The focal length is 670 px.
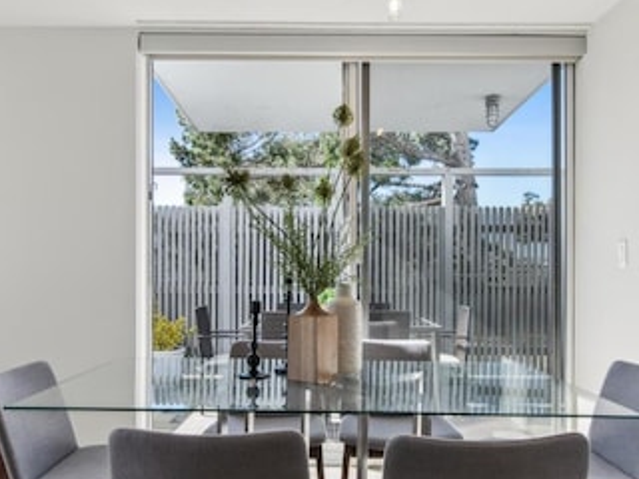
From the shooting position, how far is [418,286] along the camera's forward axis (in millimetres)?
3960

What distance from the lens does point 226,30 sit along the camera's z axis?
12.4 ft

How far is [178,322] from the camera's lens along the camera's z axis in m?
3.94

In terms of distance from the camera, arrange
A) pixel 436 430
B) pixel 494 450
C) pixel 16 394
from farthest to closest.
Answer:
pixel 436 430, pixel 16 394, pixel 494 450

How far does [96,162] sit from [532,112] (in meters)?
2.55

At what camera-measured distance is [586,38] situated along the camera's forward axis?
3824mm

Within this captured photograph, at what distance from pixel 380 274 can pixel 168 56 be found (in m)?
1.73

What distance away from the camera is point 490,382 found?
226cm

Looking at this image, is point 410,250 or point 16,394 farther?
point 410,250

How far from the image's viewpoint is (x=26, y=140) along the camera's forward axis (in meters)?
3.78

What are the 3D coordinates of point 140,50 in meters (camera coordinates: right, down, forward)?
(-0.99, -1.04, 3.80)

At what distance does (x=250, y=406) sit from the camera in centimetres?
183

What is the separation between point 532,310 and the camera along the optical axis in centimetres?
393

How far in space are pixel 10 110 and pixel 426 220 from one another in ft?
7.99

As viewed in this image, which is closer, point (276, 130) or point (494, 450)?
point (494, 450)

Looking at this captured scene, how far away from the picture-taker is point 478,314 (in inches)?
156

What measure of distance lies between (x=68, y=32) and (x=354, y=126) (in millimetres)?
1680

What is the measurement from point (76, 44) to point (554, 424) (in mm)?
3157

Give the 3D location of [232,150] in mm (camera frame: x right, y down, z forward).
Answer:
(-511, -516, 3990)

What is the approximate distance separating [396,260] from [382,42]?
1232 millimetres

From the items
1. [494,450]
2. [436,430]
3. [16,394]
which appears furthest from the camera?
[436,430]

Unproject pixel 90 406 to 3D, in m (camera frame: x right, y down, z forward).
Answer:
(-0.64, 0.47, 1.83)

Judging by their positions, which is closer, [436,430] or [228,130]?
[436,430]
